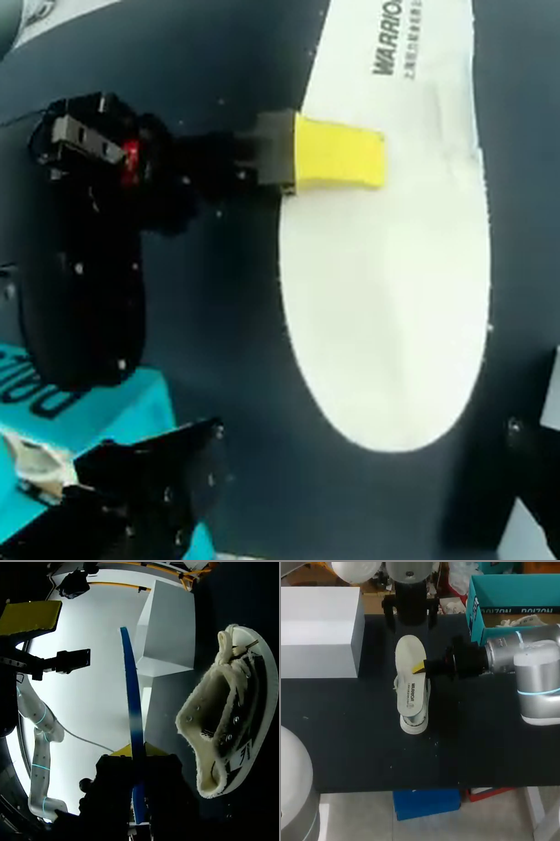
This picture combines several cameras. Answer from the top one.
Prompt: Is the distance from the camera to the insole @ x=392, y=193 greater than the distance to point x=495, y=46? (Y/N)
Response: N

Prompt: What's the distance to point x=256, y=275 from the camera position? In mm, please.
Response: 342

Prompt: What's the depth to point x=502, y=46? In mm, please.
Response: 250

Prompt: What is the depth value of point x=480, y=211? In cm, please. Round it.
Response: 14

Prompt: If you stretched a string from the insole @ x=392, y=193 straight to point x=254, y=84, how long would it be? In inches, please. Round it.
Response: 9

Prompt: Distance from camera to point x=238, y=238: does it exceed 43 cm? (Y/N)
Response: N

